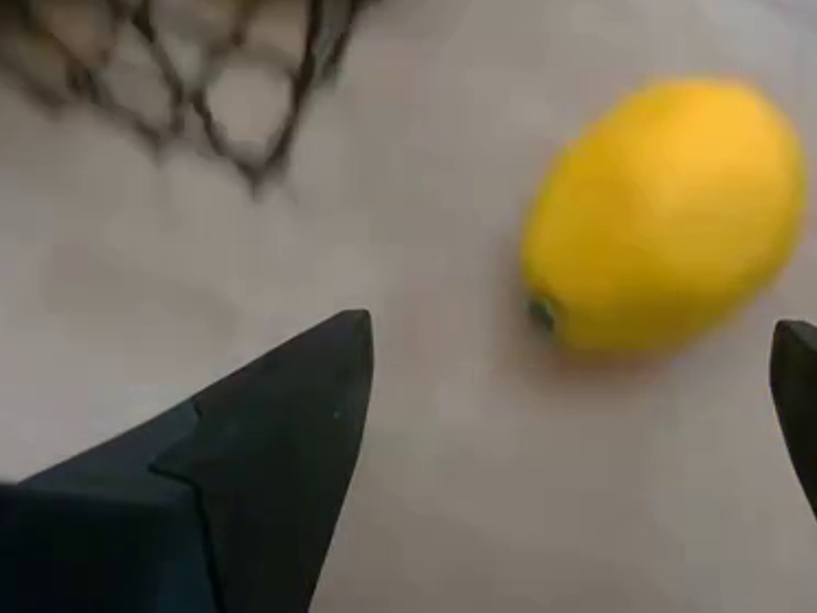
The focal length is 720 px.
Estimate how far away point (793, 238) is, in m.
0.141
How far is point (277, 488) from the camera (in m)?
0.072
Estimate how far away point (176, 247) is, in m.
0.156
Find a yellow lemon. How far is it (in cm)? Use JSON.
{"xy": [668, 207], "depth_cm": 12.6}
